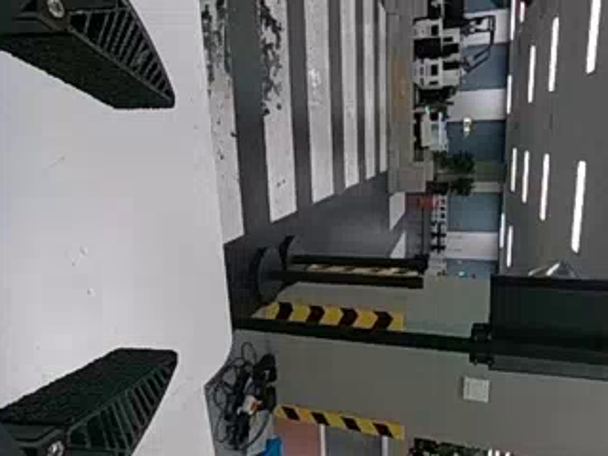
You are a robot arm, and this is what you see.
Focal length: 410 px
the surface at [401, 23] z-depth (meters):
6.7
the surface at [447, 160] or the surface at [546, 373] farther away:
surface at [447, 160]
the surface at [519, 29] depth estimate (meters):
10.6
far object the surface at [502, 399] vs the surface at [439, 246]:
surface at [439, 246]
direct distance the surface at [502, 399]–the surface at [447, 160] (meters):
12.1
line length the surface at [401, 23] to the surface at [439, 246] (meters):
8.1
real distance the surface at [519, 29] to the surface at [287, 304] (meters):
11.6
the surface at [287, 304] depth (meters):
2.4
